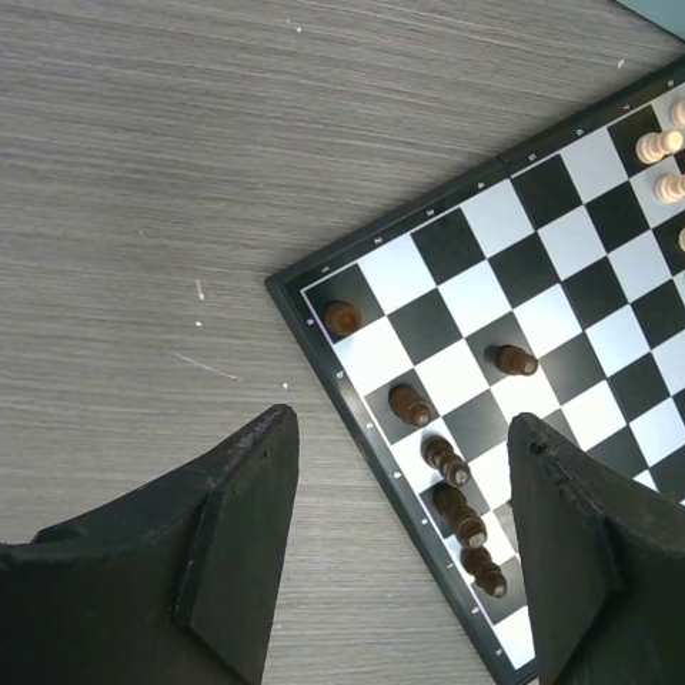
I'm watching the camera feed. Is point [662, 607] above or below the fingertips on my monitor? Below.
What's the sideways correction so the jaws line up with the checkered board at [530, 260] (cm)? Right 6.8 centimeters.
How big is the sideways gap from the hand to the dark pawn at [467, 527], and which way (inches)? Right 1.2 inches.
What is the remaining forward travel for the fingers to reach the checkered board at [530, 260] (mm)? 172 millimeters.
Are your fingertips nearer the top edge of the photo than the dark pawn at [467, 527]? Yes.
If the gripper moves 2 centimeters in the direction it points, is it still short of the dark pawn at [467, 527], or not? Yes.
